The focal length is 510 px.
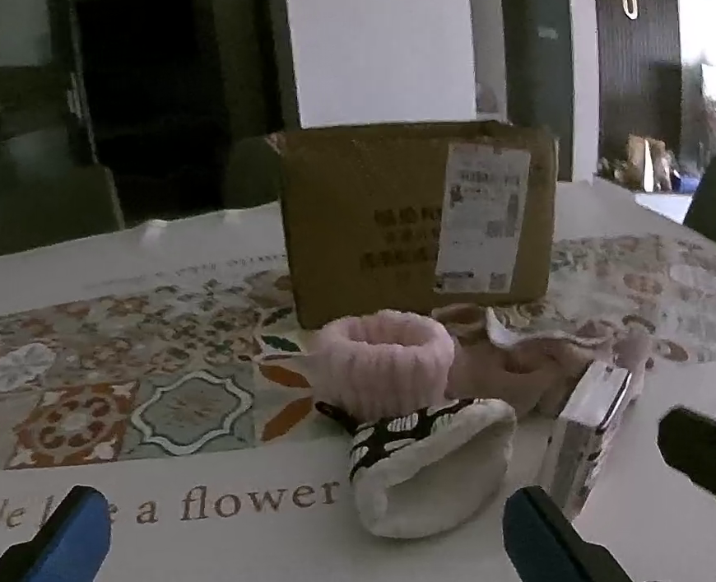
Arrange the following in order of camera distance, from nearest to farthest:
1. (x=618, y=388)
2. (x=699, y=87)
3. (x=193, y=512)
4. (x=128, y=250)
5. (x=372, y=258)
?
1. (x=618, y=388)
2. (x=193, y=512)
3. (x=372, y=258)
4. (x=128, y=250)
5. (x=699, y=87)

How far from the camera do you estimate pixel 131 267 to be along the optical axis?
61.6 centimetres

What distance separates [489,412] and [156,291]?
16.42 inches

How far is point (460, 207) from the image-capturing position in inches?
15.90

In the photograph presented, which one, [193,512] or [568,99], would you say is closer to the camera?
[193,512]

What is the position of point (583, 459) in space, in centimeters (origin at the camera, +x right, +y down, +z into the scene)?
(10.4, 7.3, 20.3)

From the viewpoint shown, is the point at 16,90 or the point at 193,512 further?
the point at 16,90

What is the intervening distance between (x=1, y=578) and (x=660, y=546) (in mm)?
278

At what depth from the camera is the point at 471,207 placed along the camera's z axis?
40.6 centimetres

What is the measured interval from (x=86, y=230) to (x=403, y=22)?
1.212 meters

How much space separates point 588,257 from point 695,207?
339mm

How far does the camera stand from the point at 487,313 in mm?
395

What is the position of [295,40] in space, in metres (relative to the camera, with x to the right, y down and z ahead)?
(-0.176, -0.795, 1.454)

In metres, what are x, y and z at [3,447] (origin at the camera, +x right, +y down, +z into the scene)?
(-0.260, 0.110, 0.293)

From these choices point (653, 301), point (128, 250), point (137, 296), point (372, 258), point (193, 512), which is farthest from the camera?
point (128, 250)

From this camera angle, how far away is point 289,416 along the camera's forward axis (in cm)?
32.3

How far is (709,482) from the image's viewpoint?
104mm

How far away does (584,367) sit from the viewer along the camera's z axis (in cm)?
27.3

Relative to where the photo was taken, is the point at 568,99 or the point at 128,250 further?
the point at 568,99

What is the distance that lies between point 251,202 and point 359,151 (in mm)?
513

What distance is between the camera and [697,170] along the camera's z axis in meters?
2.531

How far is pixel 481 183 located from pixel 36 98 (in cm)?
172.0

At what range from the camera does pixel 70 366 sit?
0.394 m
